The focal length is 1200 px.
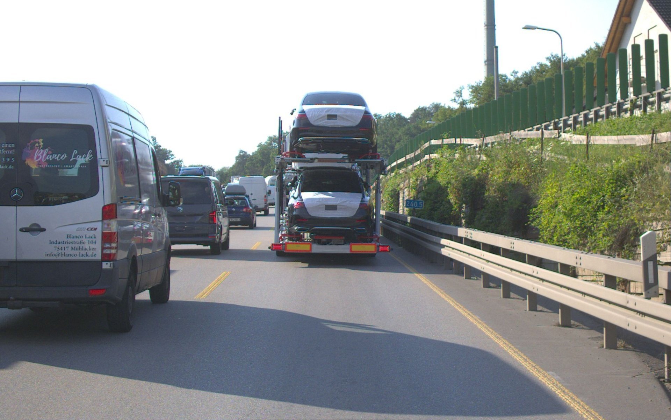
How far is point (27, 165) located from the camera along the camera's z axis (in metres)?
11.2

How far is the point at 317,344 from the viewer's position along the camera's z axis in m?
12.5

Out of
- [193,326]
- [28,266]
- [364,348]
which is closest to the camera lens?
[28,266]

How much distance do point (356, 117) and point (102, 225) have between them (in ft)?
45.3

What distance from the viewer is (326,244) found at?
2502 cm

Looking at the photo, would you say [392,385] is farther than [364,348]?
No

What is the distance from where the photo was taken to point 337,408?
864 centimetres

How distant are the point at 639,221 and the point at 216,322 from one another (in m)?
6.54

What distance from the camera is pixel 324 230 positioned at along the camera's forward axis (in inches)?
978

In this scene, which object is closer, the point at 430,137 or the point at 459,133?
the point at 459,133

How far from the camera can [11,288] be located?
11.2m

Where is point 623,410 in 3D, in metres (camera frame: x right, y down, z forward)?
(2.14, 1.50, 8.81)

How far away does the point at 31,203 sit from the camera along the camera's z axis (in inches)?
438

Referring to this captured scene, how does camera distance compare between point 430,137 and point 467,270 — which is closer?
point 467,270

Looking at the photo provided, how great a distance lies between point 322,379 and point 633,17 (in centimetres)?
5426

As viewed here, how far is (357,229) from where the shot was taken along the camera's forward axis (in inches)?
975

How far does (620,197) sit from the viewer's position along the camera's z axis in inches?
703

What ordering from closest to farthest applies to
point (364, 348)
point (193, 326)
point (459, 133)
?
point (364, 348) < point (193, 326) < point (459, 133)

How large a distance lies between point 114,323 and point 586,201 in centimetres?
922

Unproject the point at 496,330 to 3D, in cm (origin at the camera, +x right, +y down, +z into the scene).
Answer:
(189, 144, 1390)

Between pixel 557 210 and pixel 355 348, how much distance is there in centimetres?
1032

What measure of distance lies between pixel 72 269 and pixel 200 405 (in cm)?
294

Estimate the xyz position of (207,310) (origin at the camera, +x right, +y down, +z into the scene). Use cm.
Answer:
(-167, 137, 1584)
